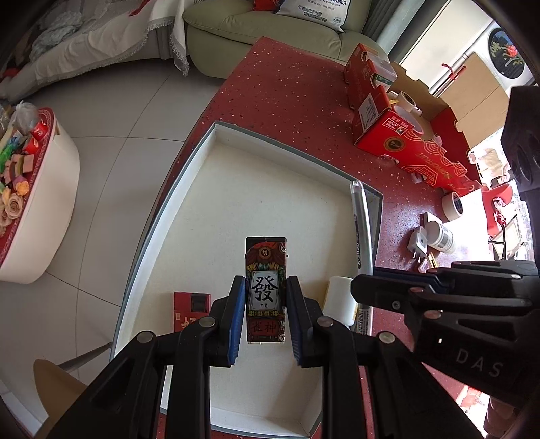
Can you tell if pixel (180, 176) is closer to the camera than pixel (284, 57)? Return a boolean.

True

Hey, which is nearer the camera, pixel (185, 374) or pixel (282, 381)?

pixel (185, 374)

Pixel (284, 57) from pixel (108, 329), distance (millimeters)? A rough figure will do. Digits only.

1043

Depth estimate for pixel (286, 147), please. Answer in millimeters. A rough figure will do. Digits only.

207

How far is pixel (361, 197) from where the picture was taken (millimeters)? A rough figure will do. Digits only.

122

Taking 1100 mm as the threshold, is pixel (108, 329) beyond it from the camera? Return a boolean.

False

